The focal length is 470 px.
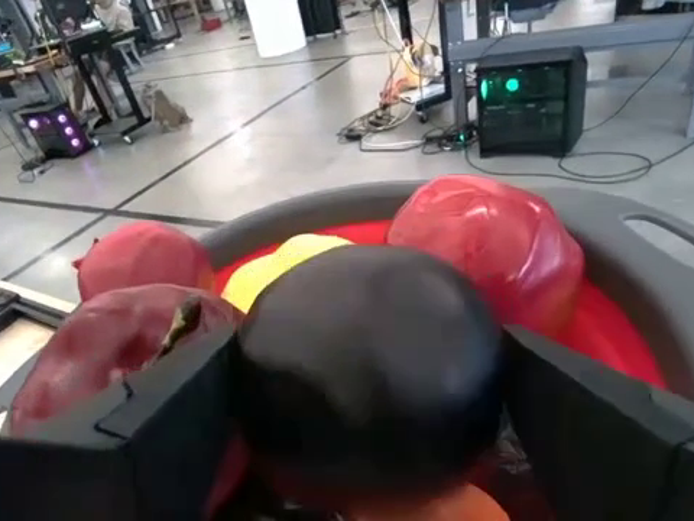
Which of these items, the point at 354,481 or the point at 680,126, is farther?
the point at 680,126

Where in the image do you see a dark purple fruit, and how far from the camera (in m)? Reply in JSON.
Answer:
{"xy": [367, 355], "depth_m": 0.086}

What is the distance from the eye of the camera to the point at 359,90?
4.138m

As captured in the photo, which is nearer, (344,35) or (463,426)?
(463,426)

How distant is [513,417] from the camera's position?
0.100 metres

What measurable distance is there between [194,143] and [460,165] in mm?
2357

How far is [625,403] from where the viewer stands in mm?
71

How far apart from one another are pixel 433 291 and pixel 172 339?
0.064 meters

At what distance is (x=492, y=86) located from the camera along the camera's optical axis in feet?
8.379

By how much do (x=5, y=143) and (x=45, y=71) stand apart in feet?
4.679

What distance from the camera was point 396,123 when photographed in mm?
3360

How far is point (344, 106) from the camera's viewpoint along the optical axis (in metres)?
3.883

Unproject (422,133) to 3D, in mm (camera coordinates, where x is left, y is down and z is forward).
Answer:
(-493, -827, 3127)

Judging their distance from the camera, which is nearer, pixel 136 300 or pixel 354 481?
pixel 354 481

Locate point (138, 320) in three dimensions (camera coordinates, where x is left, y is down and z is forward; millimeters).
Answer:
(53, 15, 117)

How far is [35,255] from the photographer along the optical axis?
9.275ft

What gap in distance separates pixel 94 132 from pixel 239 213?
9.367 ft

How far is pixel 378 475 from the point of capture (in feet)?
0.279
